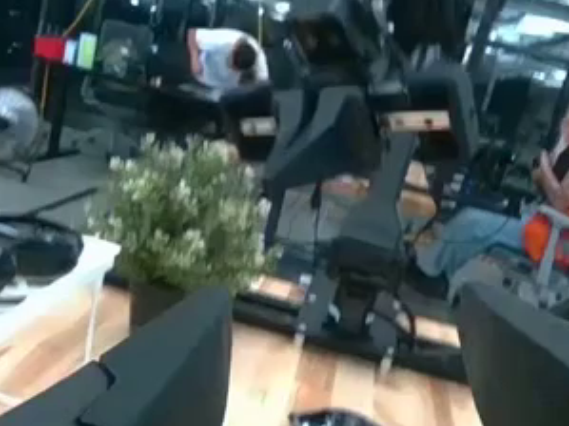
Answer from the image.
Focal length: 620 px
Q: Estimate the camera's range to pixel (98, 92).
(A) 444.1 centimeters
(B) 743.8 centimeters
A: A
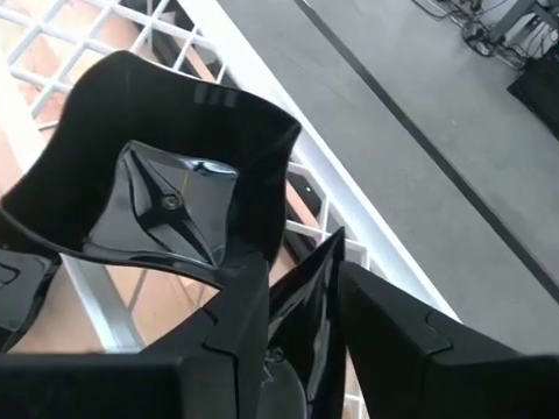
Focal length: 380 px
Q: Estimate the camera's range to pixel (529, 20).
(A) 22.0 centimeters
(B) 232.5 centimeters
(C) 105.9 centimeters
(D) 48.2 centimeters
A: B
